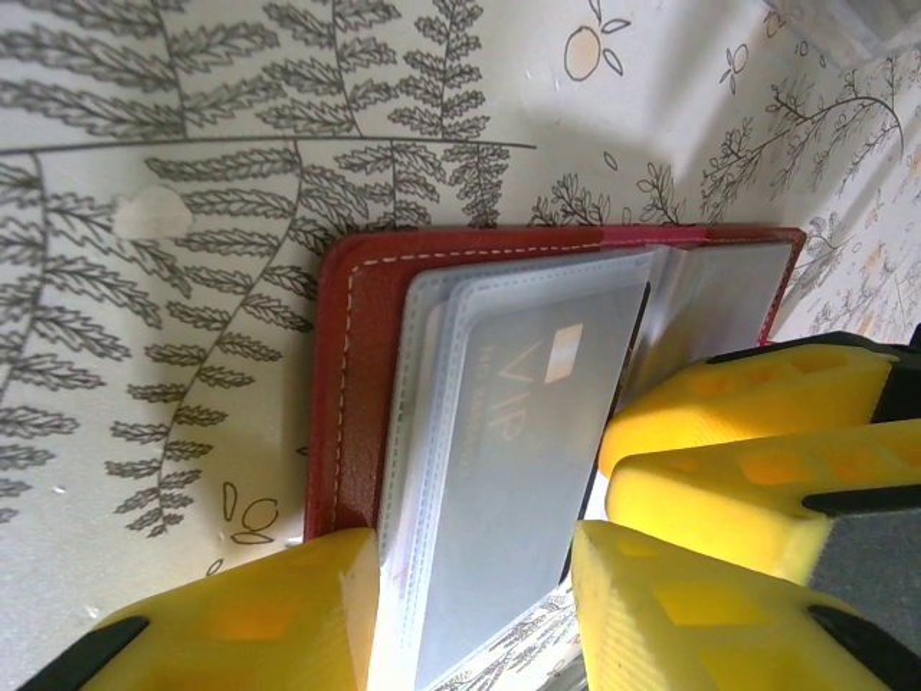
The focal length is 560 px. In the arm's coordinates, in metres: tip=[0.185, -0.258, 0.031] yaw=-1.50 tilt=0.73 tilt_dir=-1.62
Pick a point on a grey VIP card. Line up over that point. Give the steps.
Grey VIP card: at (533, 418)
Going straight down, the gripper lands at: (444, 523)
Gap right in the image ≈ 0.022 m
Gap up in the image ≈ 0.011 m
Image right, in the arm's axes = (cos(yaw), sin(yaw)) = (cos(-1.50), sin(-1.50)) = (0.071, -0.997)
Image up, in the arm's axes = (-sin(yaw), cos(yaw)) = (0.997, 0.071)
Move = gap right × image right + gap up × image up = 0.022 × (0.071, -0.997) + 0.011 × (0.997, 0.071) = (0.013, -0.021) m
Target = tip + move = (0.185, -0.258) + (0.013, -0.021) = (0.198, -0.279) m
Length of the move = √(0.013² + (-0.021)²) = 0.025 m
Lined up to begin with (within 0.02 m)? 0.025 ≥ 0.02, so no
